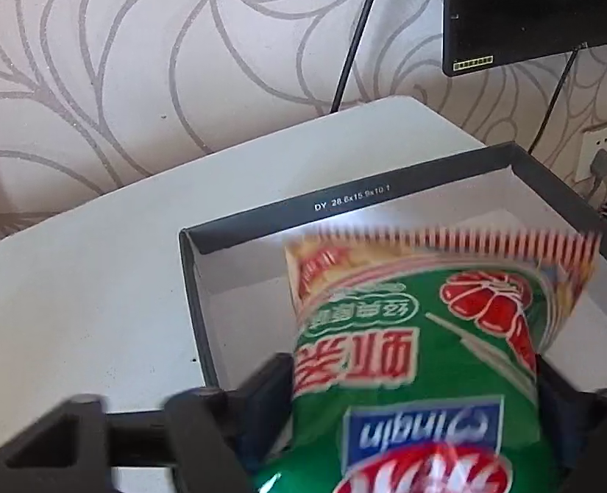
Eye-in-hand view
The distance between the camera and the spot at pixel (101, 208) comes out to 34.1 cm.
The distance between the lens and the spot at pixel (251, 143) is 37.5 cm.
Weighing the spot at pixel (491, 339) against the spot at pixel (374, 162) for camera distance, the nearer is the spot at pixel (491, 339).
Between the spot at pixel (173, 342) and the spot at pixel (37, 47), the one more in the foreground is the spot at pixel (173, 342).
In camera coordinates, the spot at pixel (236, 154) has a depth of 36.7 cm.
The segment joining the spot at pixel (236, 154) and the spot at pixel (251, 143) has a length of 1.5 cm.
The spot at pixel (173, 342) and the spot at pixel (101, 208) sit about 13.6 cm from each other.
